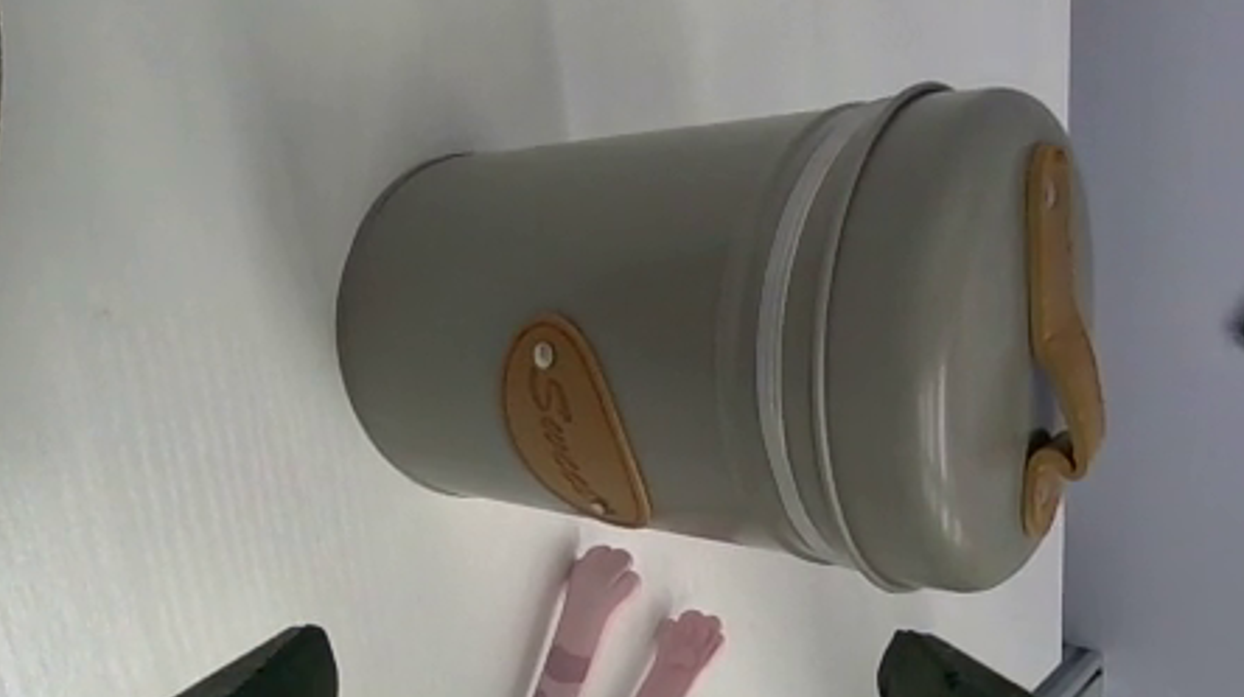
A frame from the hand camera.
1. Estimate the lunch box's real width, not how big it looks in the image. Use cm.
9.3 cm.
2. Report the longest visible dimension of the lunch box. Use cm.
19.1 cm.
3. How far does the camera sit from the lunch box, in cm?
22.5 cm.
